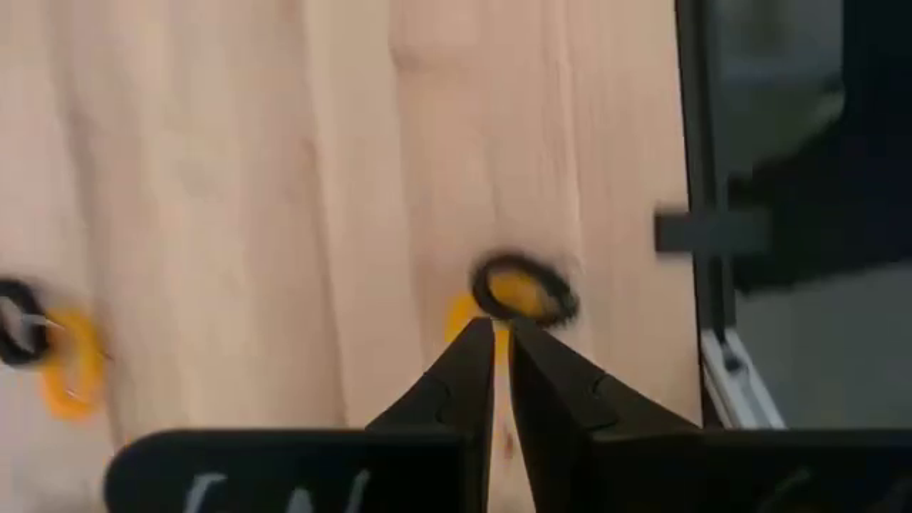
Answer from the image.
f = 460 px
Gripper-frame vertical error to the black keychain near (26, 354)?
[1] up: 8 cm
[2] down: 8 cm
2
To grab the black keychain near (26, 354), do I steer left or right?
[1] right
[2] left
2
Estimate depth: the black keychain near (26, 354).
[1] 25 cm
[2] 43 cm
1
